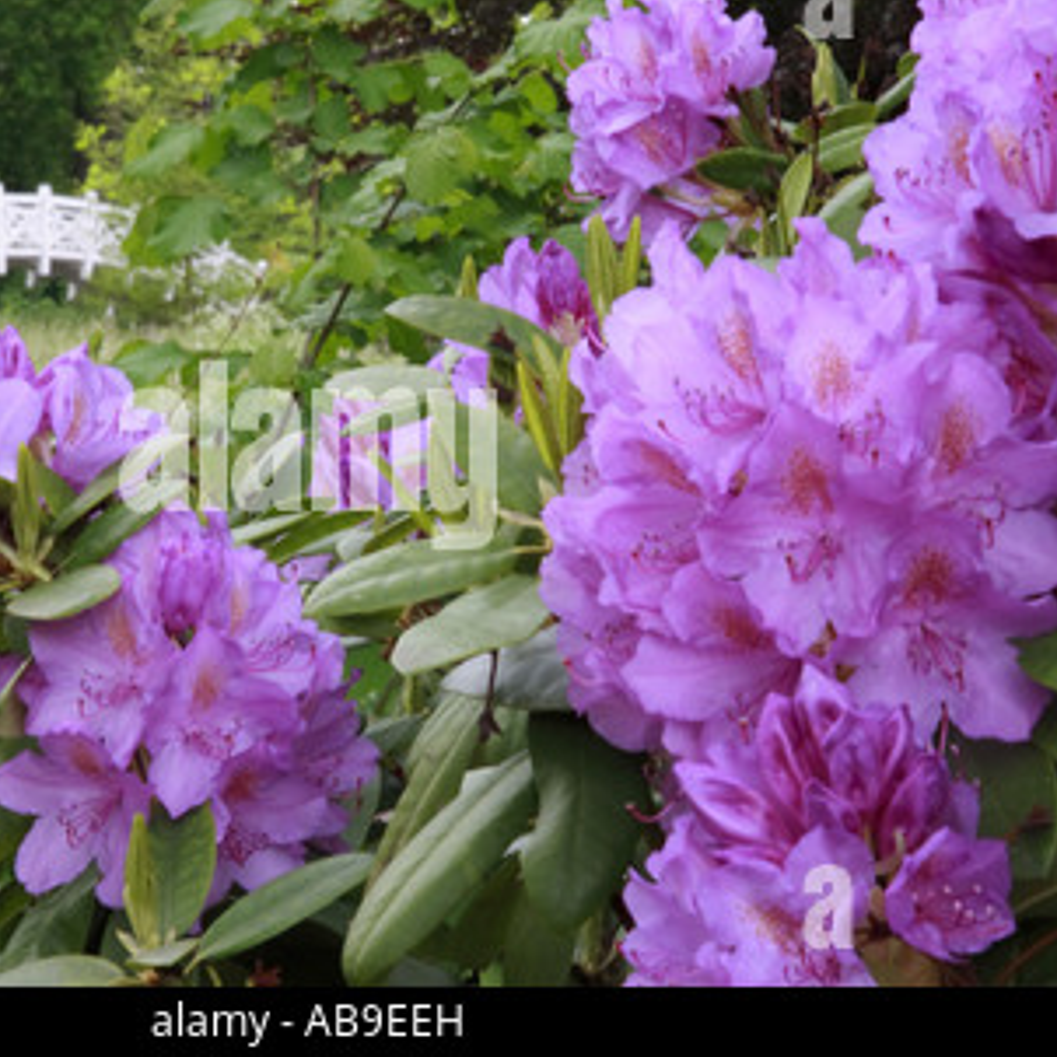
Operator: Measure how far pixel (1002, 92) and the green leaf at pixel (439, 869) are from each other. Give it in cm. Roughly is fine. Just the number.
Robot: 31
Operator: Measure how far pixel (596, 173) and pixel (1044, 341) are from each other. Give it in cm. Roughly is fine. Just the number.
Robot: 35
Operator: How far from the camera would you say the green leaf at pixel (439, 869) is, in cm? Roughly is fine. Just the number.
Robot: 84
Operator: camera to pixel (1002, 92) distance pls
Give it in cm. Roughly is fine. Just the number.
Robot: 82
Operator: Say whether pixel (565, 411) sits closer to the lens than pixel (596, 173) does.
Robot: yes
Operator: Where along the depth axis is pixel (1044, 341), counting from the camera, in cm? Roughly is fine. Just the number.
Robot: 82
